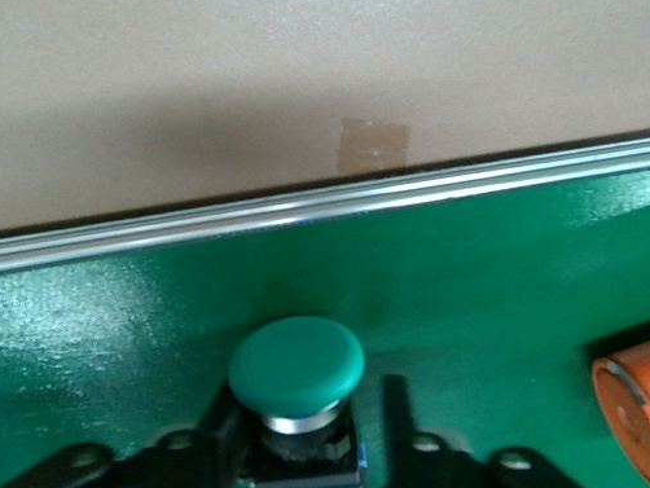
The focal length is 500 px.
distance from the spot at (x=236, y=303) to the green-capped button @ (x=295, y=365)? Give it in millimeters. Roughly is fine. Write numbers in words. twenty-nine millimetres
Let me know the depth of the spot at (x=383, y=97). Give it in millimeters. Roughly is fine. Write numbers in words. two hundred two millimetres
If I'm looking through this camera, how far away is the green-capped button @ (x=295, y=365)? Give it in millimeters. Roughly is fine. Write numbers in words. one hundred thirty-nine millimetres
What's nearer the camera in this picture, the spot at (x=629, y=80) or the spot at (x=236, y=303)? the spot at (x=236, y=303)
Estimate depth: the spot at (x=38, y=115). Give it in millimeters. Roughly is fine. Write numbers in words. two hundred millimetres
